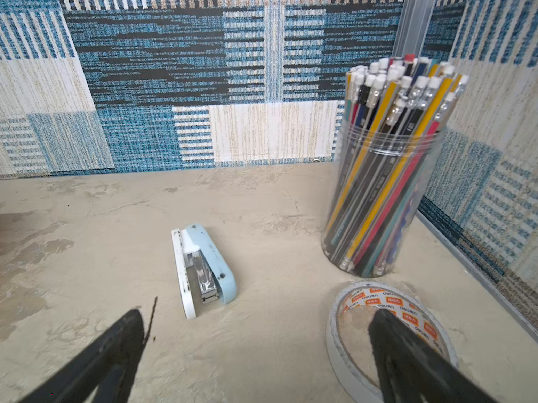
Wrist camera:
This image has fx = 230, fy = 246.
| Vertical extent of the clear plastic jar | 144 millimetres |
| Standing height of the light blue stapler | 30 millimetres |
